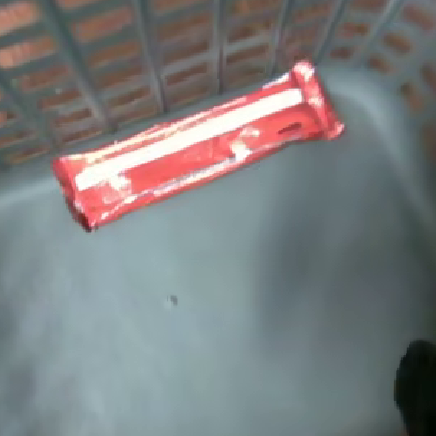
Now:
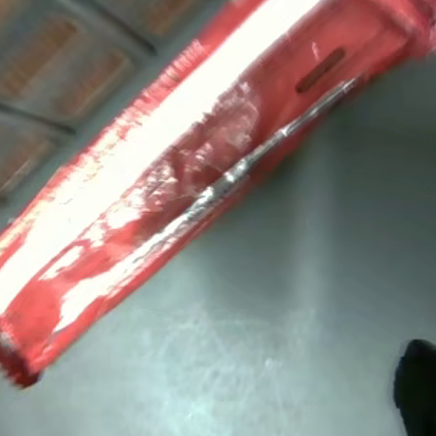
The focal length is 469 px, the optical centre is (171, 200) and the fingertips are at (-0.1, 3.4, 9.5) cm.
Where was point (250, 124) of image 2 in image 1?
[255, 138]
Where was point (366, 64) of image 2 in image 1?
[305, 132]
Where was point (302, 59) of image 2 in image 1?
[283, 121]
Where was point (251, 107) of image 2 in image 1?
[258, 131]
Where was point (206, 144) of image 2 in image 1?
[235, 139]
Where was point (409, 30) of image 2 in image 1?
[323, 127]
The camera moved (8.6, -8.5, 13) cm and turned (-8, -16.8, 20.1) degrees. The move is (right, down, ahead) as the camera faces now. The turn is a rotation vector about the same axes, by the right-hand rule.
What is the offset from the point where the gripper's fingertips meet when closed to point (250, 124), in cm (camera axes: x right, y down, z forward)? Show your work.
Match in image 1: (255, 138)
Lens distortion: small
Corrected for the turn = (255, 138) rotated by (8, 16.8, -20.1) degrees = (369, 6)
Shift in x = 369 − 250 = 119 px
Pixels from centre = 369 − 171 = 198 px
Depth = (focal length × move right − pixels from centre × move ahead) / shift = (469 × 8.6 − 198 × 13) / 119 = (4033.4 − 2574) / 119 = 1459.4 / 119 = 12.3 cm
Right of the camera = (x − centre x) × depth / focal length = (250 − 171) × 12.3 / 469 = 2.1 cm
Down from the camera = (y − centre y) × depth / focal length = (124 − 200) × 12.3 / 469 = -2.0 cm
Offset = (right, down, depth) − fingertips = (2.1, -2.0, 12.3) − (-0.1, 3.4, 9.5) = (2.2, -5.4, 2.8) cm
Between the fingers? no
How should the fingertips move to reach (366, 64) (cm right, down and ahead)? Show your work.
Match in image 1: (305, 132)
Lens distortion: small
Corrected for the turn = (305, 132) rotated by (8, 16.8, -20.1) degrees = (427, -27)
Shift in y = -27 − 64 = -91 px
Pixels from centre = -27 − 200 = -227 px
Depth = (focal length × move down − pixels from centre × move ahead) / shift = (469 × (-8.5) − (-227) × 13) / (-91) = (-3986.5 − (-2951)) / (-91) = -1035.5 / (-91) = 11.4 cm
Right of the camera = (x − centre x) × depth / focal length = (366 − 171) × 11.4 / 469 = 4.7 cm
Down from the camera = (y − centre y) × depth / focal length = (64 − 200) × 11.4 / 469 = -3.3 cm
Offset = (right, down, depth) − fingertips = (4.7, -3.3, 11.4) − (-0.1, 3.4, 9.5) = (4.8, -6.7, 1.9) cm
Between the fingers? no
